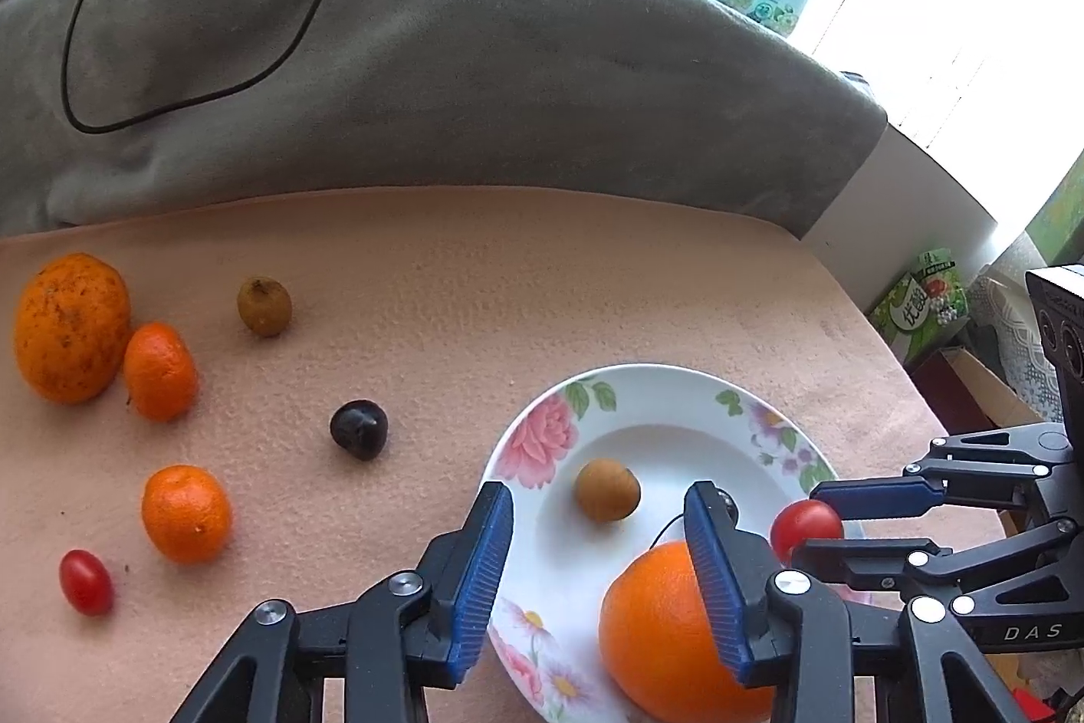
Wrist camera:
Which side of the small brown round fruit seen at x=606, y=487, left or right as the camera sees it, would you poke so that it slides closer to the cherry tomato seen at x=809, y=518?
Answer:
left
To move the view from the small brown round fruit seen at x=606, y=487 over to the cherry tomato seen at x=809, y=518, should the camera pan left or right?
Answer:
right
